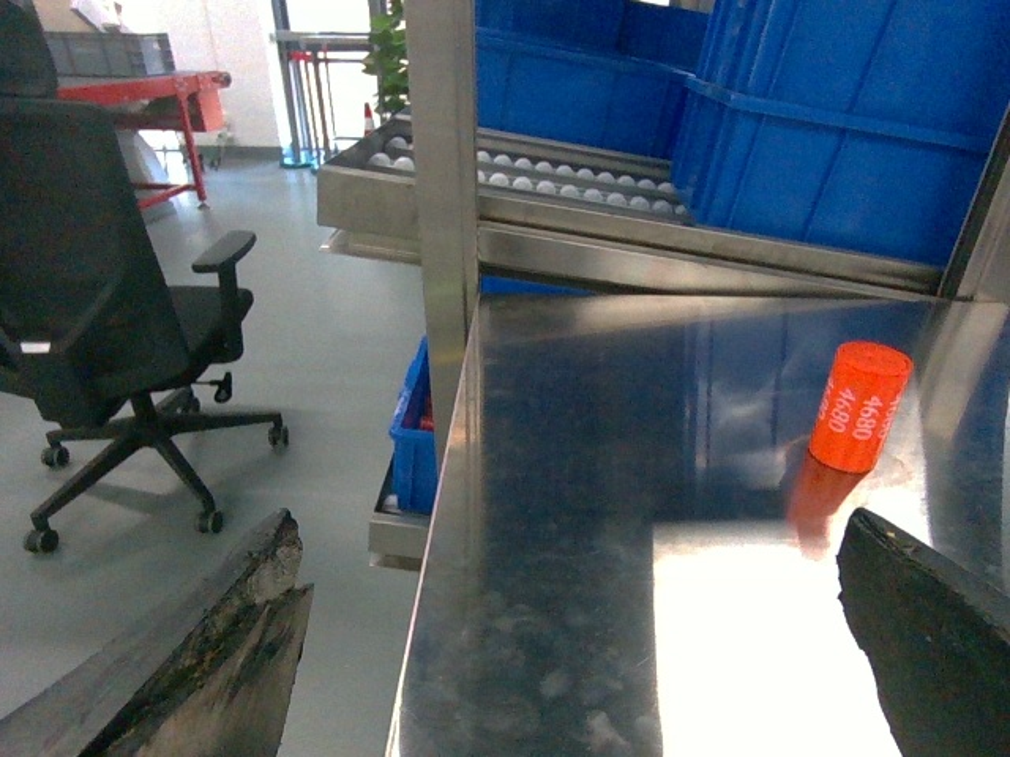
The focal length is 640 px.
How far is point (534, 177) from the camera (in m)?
1.03
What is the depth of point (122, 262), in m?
1.25
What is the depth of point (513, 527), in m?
0.40
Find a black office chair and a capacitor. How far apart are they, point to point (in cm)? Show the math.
Black office chair: pixel (111, 316), depth ≈ 130.5 cm
Capacitor: pixel (860, 404), depth ≈ 43.1 cm
Offset across the image ≈ 108.5 cm
Depth offset = 130.5 − 43.1 = 87.4 cm
Distance = √(offset across the image² + depth offset²) = √(108.5² + 87.4²) = 139.3 cm
